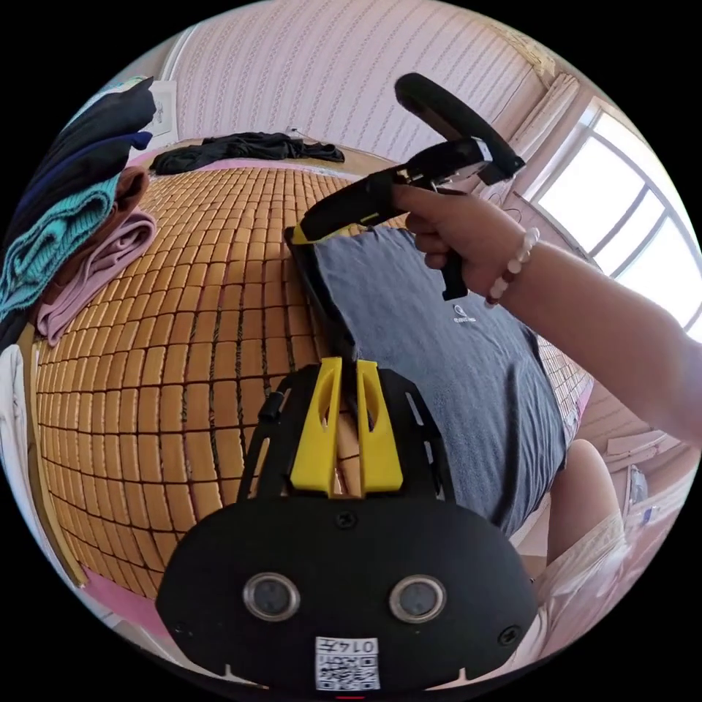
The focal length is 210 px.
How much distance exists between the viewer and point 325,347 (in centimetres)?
20.0

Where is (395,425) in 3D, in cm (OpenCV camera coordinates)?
(1.7, 2.7, 7.9)

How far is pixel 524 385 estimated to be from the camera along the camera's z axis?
30.0cm

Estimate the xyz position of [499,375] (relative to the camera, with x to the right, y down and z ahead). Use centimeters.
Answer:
(23.4, 2.8, 28.0)

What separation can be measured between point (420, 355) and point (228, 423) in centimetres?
21.2

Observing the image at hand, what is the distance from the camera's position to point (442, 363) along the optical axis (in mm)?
245

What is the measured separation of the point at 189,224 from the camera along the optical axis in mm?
222

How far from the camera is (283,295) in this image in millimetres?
216

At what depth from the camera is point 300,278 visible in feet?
0.753

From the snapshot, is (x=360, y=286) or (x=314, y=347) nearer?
(x=314, y=347)

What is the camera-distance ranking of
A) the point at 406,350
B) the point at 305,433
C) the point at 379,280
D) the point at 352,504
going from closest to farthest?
the point at 352,504 < the point at 305,433 < the point at 406,350 < the point at 379,280

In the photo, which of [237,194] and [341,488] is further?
[237,194]

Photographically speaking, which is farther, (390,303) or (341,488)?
(390,303)

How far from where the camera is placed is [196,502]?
4.08 inches

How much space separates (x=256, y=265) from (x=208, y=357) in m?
0.133

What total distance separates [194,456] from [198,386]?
0.058 m

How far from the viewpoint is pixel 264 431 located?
0.074 m

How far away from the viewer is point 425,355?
0.792ft

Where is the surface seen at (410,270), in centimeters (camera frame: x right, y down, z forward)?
(9.7, -14.9, 32.6)

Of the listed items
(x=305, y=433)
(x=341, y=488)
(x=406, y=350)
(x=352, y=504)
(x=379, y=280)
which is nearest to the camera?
(x=352, y=504)

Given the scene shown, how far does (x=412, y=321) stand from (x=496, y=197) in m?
2.130

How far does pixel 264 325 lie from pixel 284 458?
15.8cm

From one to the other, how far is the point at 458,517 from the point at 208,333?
8.67 inches
